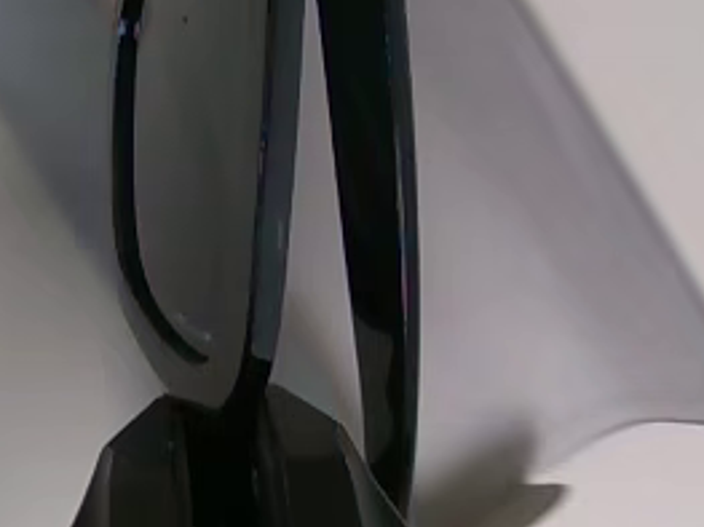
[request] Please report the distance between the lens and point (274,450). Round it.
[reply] Roughly 11 cm
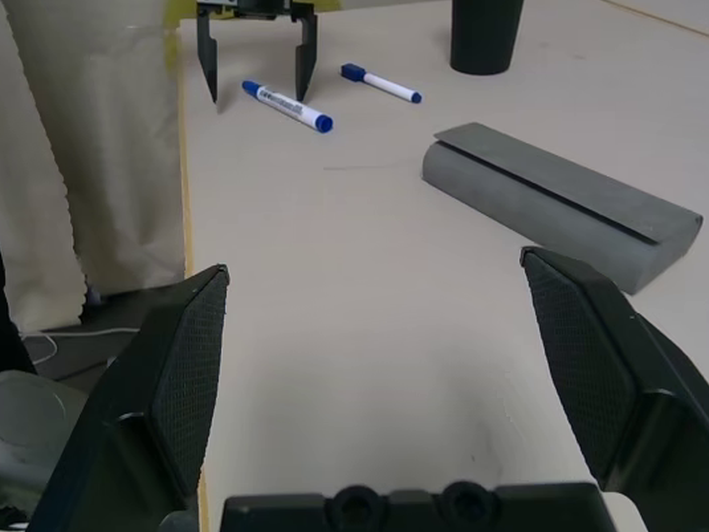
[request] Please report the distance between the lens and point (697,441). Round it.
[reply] Roughly 8 cm
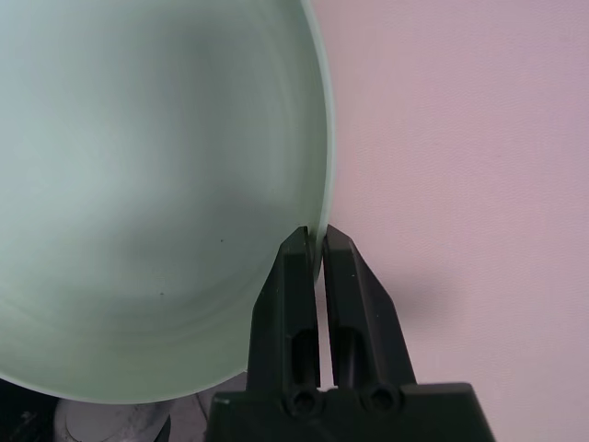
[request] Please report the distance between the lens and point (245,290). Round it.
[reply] Roughly 15 cm
